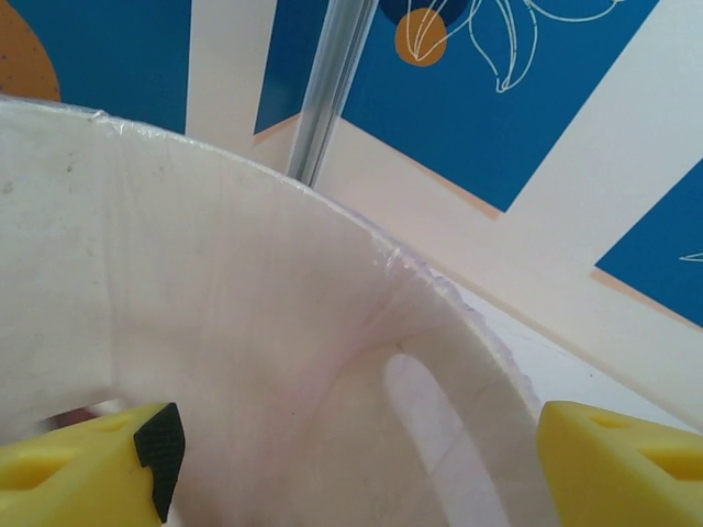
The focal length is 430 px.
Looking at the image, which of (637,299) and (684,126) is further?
(637,299)

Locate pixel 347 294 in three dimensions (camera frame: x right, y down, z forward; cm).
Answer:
(-0.2, 1.2, 16.4)

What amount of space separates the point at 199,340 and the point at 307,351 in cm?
4.5

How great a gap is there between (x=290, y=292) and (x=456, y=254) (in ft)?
1.51

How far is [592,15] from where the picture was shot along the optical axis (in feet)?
1.31

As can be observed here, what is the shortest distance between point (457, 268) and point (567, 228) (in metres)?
0.15

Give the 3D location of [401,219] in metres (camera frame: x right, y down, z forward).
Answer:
(0.070, -0.062, 0.612)

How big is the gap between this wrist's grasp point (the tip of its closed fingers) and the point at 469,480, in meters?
0.07

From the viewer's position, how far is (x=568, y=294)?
556 mm

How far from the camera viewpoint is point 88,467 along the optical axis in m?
0.07

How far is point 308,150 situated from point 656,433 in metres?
0.57

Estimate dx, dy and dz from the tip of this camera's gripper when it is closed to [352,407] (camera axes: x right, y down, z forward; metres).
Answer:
(-0.002, 0.026, 0.088)

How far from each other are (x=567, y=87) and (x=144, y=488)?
495 mm

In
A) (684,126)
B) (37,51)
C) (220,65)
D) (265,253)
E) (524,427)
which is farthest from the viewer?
(684,126)

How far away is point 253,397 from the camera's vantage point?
20.4cm

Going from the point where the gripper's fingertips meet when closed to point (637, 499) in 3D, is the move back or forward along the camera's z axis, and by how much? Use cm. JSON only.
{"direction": "back", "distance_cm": 3.1}

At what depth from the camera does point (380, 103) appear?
0.54m

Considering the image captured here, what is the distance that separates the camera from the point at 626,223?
18.88 inches

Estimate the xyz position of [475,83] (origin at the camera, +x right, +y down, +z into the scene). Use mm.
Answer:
(137, -199, 478)

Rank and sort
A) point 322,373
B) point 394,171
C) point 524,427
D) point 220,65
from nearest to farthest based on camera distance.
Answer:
point 524,427 < point 322,373 < point 220,65 < point 394,171

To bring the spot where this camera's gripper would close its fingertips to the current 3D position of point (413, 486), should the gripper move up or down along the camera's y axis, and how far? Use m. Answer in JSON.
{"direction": "down", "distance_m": 0.050}

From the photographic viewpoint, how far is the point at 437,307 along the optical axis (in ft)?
0.47

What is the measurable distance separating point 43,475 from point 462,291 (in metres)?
0.58

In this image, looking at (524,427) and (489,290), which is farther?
(489,290)

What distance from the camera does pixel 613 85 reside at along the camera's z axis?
1.378 feet

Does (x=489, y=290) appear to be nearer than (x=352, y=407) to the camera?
No

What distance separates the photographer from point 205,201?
149mm
